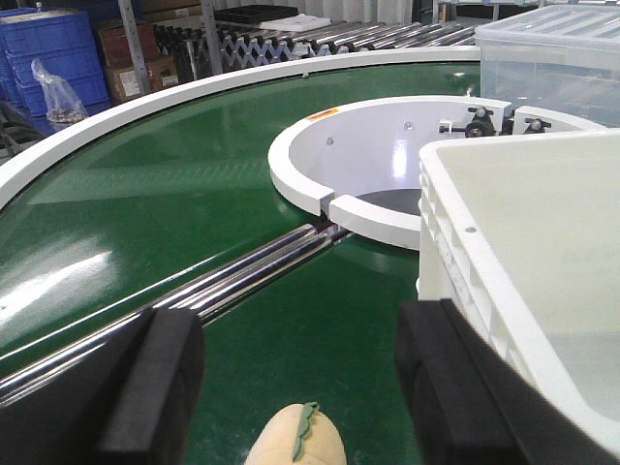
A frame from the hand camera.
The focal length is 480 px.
The spot at (304,90) lies at roughly 1406 mm from the camera.
In this image, the depth of the spot at (66,429) is roughly 71 mm.
Out of the spot at (562,87) and the spot at (312,355), the one further from the camera is the spot at (562,87).
In the real scene, the spot at (246,148) and the spot at (312,355) are separated by 621 mm, point to point.
Of the spot at (90,86) and the spot at (246,148), the shallower in depth is the spot at (246,148).
